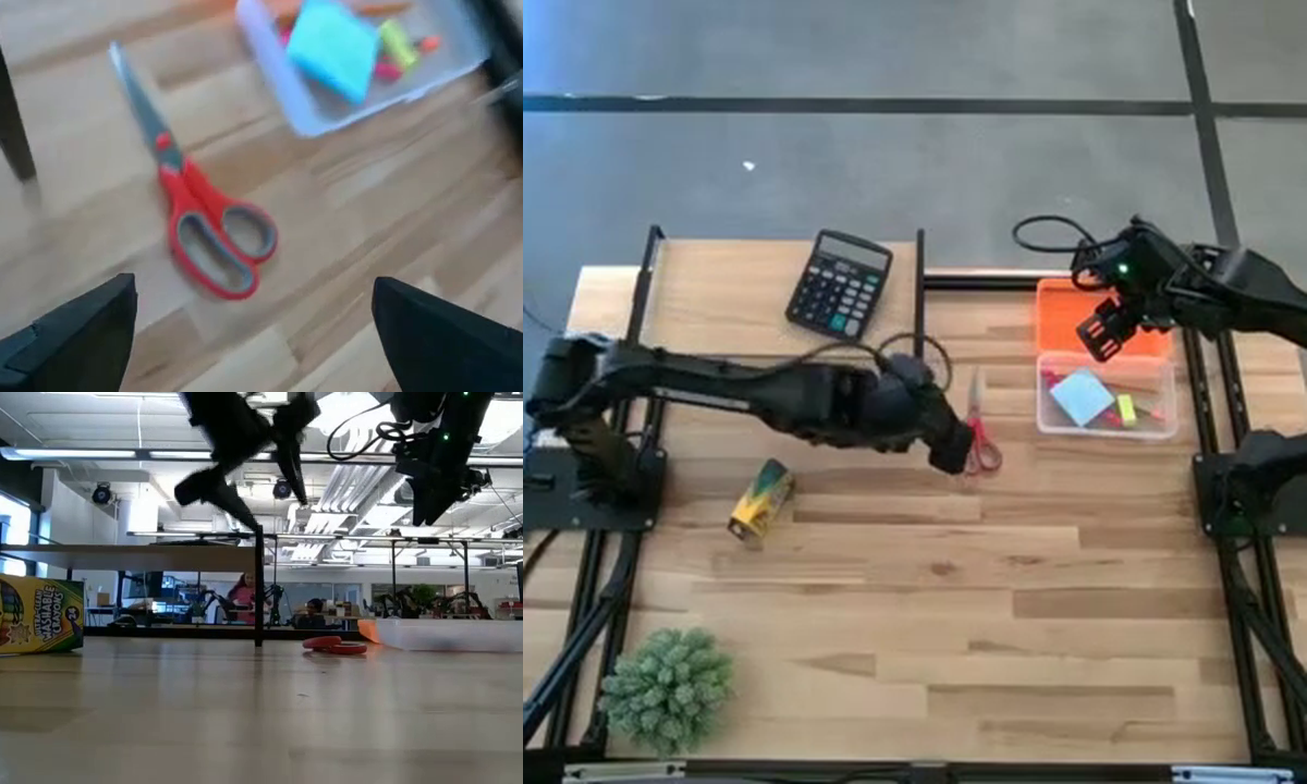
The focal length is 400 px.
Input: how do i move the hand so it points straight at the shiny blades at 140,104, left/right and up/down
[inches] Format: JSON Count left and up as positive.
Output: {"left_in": 2.8, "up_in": 1.6}
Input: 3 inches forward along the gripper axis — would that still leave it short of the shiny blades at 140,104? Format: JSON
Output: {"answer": true}
